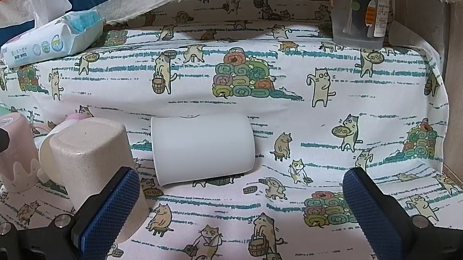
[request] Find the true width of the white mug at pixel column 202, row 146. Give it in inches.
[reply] 2.8 in
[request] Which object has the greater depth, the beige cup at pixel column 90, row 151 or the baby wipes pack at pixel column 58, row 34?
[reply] the baby wipes pack
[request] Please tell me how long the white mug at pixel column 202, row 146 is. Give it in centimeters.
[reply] 11.0 cm
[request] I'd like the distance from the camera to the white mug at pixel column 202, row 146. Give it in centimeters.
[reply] 25.4 cm
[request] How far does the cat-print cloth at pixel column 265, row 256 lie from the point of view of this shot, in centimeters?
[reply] 17.7 cm
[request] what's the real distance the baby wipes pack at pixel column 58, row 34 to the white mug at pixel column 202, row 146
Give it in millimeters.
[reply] 286 mm
